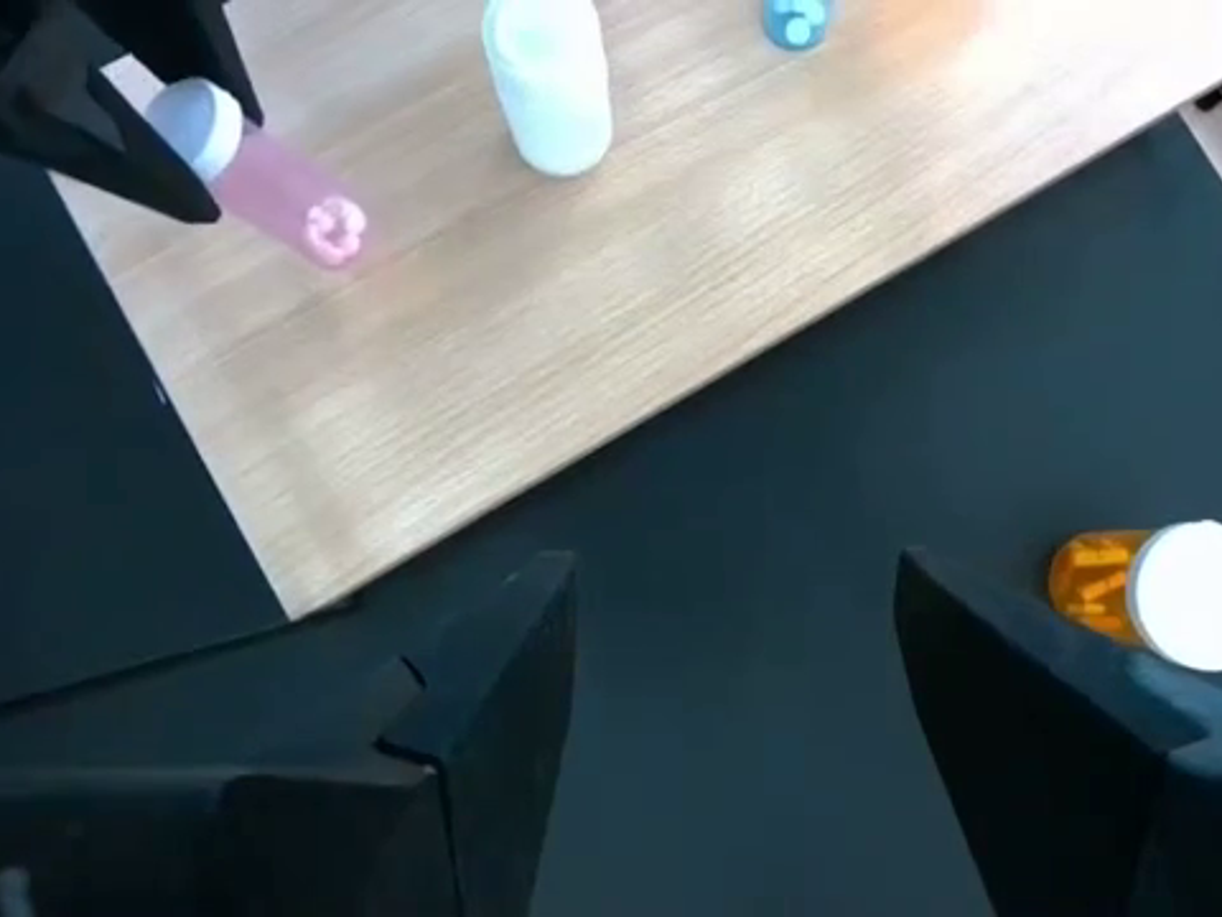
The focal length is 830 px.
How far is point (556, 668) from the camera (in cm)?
9.2
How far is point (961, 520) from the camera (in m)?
0.316
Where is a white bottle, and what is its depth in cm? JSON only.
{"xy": [548, 82], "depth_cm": 22.3}
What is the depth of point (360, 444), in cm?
26.8
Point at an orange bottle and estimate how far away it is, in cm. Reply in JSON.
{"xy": [1167, 592], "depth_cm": 25.1}
